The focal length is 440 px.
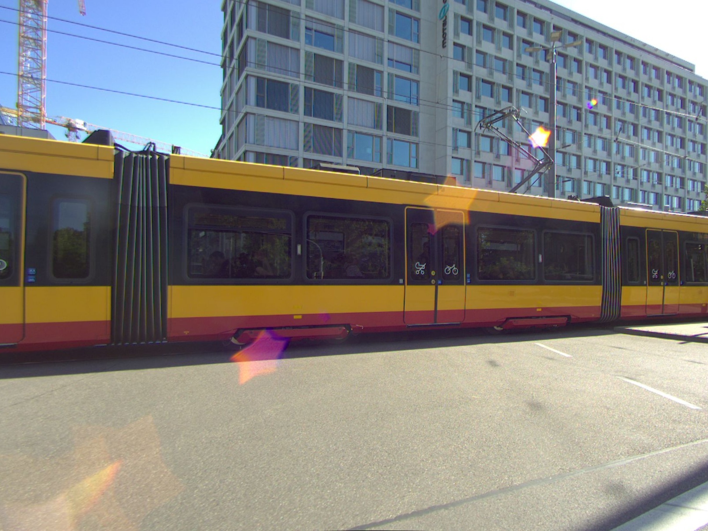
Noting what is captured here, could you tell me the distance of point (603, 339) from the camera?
30.3ft

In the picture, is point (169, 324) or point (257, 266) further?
point (257, 266)

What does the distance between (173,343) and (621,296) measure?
11.2m

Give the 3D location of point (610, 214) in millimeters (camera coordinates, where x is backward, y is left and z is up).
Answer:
(-11431, -6948, 1332)

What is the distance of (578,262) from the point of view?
10.9 metres

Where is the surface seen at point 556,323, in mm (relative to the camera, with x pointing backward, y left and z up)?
(-11920, -5695, -1562)

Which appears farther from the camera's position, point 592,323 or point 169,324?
point 592,323

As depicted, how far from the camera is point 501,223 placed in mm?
9988

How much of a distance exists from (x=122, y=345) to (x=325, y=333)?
12.8 feet

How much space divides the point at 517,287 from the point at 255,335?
6.08 metres

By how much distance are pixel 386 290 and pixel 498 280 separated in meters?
2.88

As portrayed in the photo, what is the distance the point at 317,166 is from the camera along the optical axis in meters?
8.71

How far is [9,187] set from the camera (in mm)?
6514

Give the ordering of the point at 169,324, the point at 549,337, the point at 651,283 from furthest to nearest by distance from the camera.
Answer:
1. the point at 651,283
2. the point at 549,337
3. the point at 169,324

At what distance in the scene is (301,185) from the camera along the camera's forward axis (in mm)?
8136

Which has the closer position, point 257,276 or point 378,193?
point 257,276

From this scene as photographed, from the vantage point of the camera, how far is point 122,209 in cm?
704

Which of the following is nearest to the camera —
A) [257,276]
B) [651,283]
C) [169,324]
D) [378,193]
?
[169,324]

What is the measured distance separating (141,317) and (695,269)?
15.3 meters

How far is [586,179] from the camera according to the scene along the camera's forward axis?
5321 centimetres

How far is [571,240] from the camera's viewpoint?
10.9 metres

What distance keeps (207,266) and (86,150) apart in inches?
96.7

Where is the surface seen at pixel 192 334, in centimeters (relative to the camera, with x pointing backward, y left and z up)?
(-740, 267, -111)
